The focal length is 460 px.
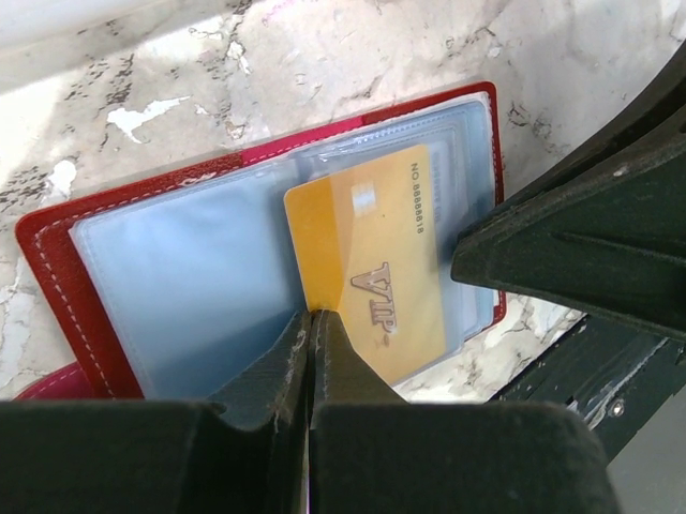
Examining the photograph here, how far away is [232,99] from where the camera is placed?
0.427 feet

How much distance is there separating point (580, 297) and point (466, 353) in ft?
0.237

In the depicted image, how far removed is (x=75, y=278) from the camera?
0.384ft

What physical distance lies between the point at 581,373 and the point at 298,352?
8.87 inches

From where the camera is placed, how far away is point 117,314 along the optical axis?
0.399 feet

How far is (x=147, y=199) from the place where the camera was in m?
0.122

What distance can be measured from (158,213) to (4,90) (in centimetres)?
4.2

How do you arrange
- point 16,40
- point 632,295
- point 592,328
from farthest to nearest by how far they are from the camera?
1. point 592,328
2. point 632,295
3. point 16,40

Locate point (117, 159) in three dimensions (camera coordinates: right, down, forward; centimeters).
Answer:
(-5.8, -2.5, 11.9)

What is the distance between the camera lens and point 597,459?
0.032m

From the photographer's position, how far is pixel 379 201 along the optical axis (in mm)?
154

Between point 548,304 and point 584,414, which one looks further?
point 584,414

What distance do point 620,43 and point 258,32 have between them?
0.178 metres

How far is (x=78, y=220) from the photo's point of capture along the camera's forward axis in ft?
0.375

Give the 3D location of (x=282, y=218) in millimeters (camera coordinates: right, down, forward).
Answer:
(-18, -11, 140)

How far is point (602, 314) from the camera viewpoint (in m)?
0.145

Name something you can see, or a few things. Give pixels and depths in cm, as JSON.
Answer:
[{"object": "open card holder", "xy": [44, 248], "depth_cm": 11.3}]
